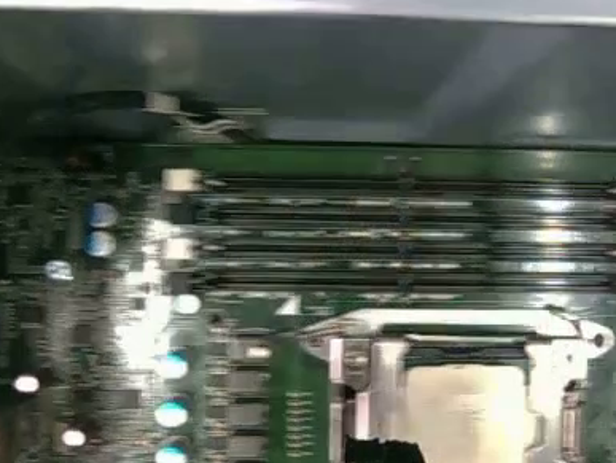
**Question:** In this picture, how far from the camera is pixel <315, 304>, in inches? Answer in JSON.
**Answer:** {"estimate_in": 8.2}

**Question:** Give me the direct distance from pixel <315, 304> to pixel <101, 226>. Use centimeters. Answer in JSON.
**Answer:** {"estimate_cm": 7.2}

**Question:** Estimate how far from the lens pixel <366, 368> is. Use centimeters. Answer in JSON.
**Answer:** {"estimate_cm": 20.3}

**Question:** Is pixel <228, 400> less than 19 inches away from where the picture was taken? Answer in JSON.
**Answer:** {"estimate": true}

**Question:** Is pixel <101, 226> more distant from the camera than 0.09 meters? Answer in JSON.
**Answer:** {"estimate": true}

